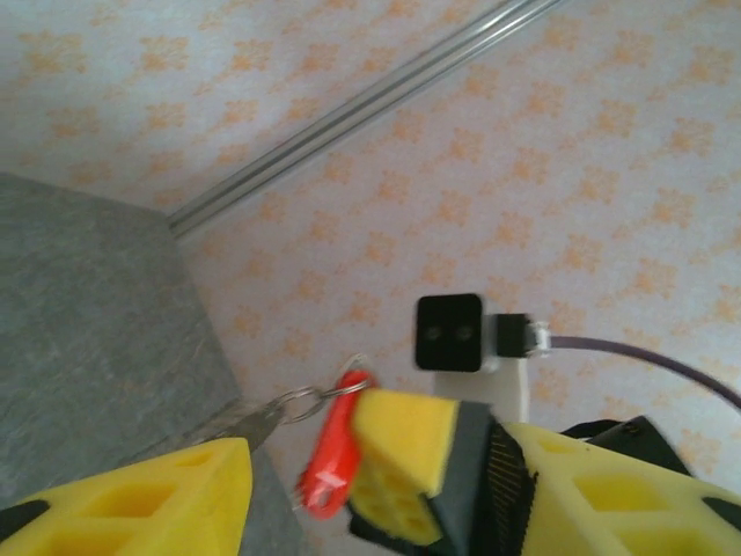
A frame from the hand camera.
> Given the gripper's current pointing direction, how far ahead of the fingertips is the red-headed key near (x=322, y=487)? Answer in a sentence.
The remaining forward travel before the fingers are even with the red-headed key near (x=322, y=487) is 2.9 cm.
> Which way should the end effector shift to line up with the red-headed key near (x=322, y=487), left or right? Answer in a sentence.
For alignment with the red-headed key near (x=322, y=487), the direction of travel is left.
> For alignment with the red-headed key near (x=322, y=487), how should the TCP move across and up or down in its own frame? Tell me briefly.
It's 1.5 cm left and 4.7 cm down.
